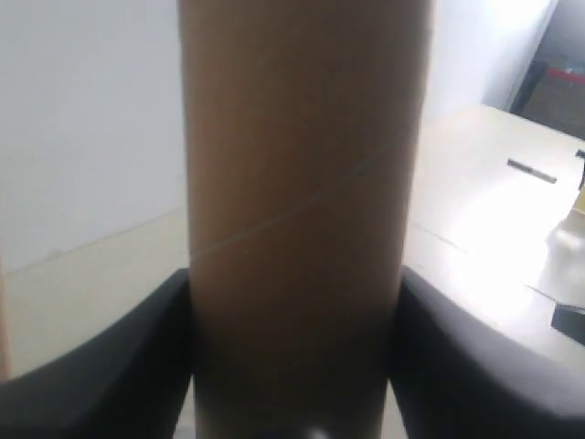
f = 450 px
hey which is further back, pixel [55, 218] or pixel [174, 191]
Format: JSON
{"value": "pixel [174, 191]"}

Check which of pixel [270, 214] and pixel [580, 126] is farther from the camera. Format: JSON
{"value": "pixel [580, 126]"}

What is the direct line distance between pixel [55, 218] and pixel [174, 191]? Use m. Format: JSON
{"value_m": 0.195}

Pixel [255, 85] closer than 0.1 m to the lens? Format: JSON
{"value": true}

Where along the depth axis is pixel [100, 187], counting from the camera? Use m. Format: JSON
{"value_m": 0.634}

